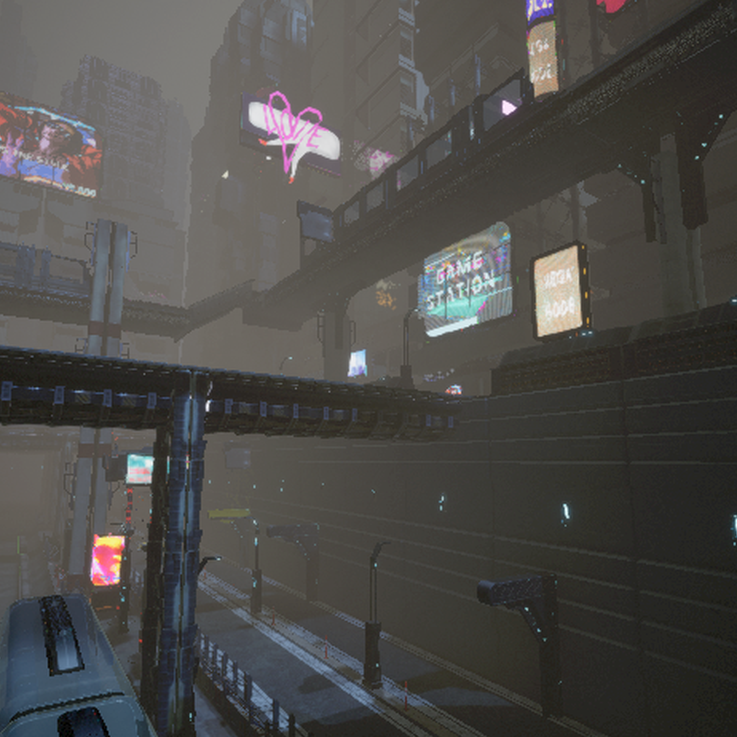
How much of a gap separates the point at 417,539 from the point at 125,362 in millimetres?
16738

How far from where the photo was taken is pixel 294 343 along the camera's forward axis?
3064 inches

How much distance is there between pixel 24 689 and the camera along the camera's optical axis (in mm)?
10215

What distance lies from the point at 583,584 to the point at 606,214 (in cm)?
2212

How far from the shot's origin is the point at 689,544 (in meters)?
16.1

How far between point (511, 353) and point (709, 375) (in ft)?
27.6

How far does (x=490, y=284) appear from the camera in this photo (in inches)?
1490

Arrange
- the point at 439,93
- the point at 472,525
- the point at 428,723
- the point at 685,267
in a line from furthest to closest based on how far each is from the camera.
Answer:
the point at 439,93 → the point at 472,525 → the point at 685,267 → the point at 428,723

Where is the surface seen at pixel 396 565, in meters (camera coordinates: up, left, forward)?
(-10.51, -1.42, 26.86)

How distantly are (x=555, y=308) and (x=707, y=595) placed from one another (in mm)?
25371

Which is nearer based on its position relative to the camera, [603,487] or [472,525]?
[603,487]

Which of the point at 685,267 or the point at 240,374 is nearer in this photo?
the point at 240,374

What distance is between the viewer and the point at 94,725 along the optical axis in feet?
23.2

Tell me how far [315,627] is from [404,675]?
7505 millimetres

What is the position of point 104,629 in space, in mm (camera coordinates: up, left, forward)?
(-14068, 14246, 26118)

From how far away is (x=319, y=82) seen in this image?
7601 cm

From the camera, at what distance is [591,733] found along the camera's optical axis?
683 inches

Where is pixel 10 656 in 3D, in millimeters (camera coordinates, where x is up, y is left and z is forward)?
(-8528, 10606, 14147)

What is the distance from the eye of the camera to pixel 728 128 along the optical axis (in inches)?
1099

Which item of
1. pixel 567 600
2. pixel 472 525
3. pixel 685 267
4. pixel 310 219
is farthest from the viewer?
pixel 310 219

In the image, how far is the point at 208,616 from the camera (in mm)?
28856

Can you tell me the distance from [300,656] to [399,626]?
18.9 feet

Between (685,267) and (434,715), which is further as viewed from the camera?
(685,267)
